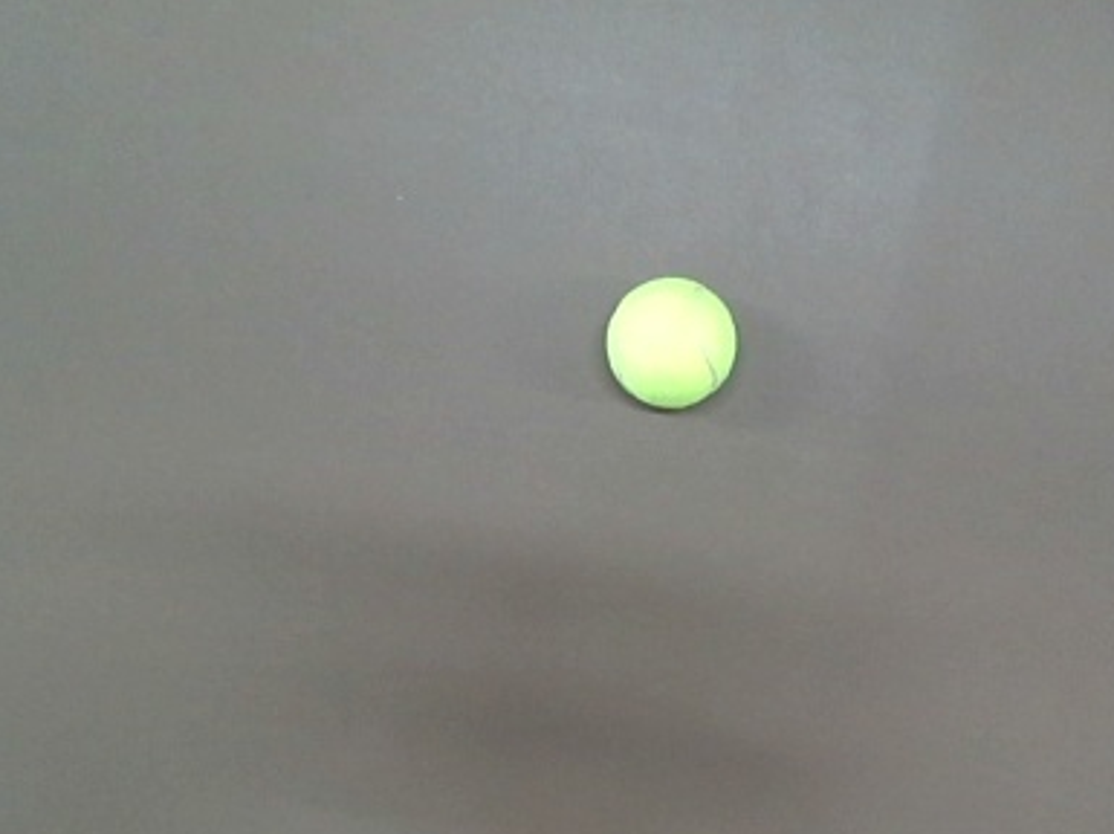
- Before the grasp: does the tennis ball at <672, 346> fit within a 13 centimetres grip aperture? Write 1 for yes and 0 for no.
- 1
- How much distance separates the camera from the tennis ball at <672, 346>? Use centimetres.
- 55.7 centimetres
